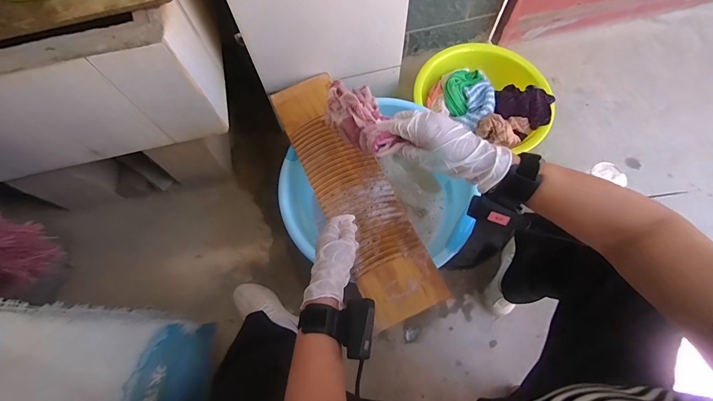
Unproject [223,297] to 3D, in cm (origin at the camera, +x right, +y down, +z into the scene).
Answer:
(-33.0, 23.9, 81.1)

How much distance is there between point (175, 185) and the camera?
913 mm

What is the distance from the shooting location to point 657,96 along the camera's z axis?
98.9 centimetres

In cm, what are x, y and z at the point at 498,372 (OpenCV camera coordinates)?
(32.8, 39.7, 75.9)

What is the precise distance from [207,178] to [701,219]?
1279 mm

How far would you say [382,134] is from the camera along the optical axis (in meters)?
0.400

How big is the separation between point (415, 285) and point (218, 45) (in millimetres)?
711

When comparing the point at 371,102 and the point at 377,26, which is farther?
the point at 377,26

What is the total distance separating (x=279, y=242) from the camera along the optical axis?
88.9 cm

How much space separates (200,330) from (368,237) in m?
0.368

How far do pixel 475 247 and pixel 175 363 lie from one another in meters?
0.754

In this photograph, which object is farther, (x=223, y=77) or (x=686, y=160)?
(x=686, y=160)

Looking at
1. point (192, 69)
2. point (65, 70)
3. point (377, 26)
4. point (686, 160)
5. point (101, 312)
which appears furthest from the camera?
point (686, 160)

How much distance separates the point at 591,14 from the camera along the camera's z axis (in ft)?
3.278

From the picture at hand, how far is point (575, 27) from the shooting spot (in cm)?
101.6

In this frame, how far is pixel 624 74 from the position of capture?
1.020m

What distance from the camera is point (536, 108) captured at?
827mm

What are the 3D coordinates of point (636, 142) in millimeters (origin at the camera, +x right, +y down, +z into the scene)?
(776, -161, 907)

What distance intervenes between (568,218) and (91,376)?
624mm

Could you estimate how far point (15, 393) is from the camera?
33.1cm

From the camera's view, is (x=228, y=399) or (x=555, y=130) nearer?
(x=228, y=399)

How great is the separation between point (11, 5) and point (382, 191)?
680mm

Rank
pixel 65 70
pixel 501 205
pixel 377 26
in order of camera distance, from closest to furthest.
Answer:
pixel 501 205
pixel 65 70
pixel 377 26
